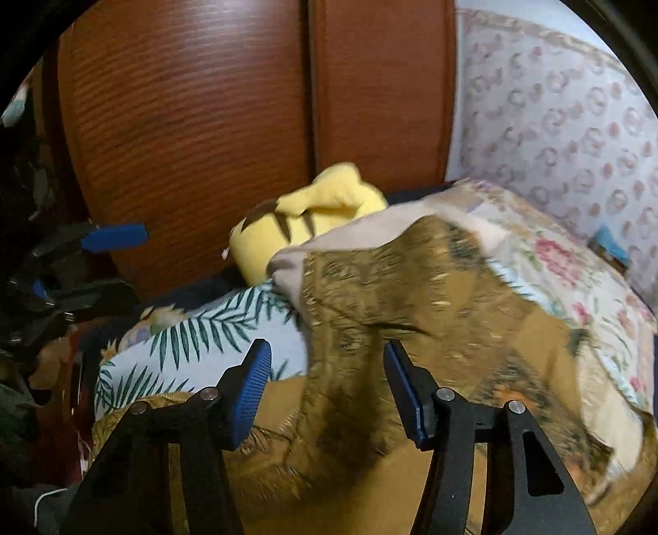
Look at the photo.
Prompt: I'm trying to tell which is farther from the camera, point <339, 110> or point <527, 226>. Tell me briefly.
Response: I'd go with point <527, 226>.

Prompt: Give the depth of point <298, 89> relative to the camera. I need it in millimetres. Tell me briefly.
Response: Approximately 581 mm.

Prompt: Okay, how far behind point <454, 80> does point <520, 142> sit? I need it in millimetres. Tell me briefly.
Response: That's about 406 mm.

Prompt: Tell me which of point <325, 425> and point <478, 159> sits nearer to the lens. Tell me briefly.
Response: Looks like point <325, 425>.

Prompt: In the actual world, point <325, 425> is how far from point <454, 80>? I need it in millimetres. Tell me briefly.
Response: Somewhere around 1406 mm.

